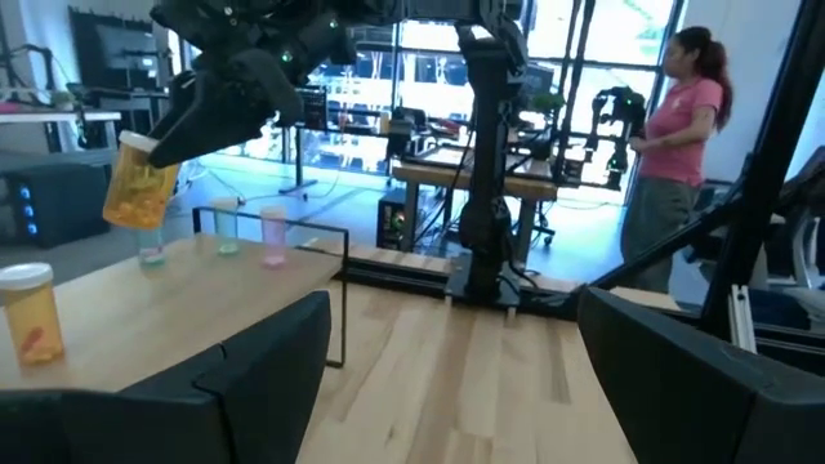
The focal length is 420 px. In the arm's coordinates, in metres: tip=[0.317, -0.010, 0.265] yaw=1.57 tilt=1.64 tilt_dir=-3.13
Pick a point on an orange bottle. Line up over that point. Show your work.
Orange bottle: at (135, 187)
Spot straight below the gripper: below the picture
Error right in the picture ≈ -0.216 m
Error up in the picture ≈ 0.202 m
Picture right, in the arm's axes = (cos(yaw), sin(yaw)) = (cos(1.57), sin(1.57)) = (0.001, 1.000)
Picture up, in the arm's axes = (-sin(yaw), cos(yaw)) = (-1.000, 0.001)
Move = error right × picture right + error up × picture up = -0.216 × (0.001, 1.000) + 0.202 × (-1.000, 0.001) = (-0.202, -0.216) m
New position = tip + move = (0.317, -0.010) + (-0.202, -0.216) = (0.115, -0.226) m
Length of the move = √((-0.202)² + (-0.216)²) = 0.296 m
Lined up already (within 0.02 m)? 0.296 ≥ 0.02, so no
